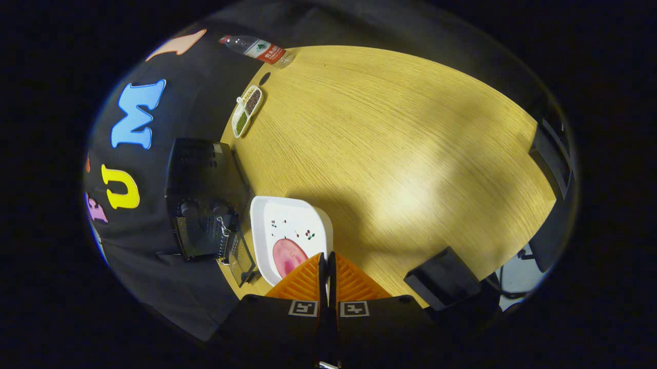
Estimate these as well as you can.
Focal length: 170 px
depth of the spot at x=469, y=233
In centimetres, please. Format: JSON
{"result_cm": 9.4}
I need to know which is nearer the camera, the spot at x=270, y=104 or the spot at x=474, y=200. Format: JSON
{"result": "spot at x=474, y=200"}
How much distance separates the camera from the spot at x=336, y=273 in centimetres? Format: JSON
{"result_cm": 10.3}
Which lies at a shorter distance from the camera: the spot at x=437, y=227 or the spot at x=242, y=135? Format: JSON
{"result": "spot at x=437, y=227"}
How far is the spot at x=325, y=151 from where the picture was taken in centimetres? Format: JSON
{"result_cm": 20.5}
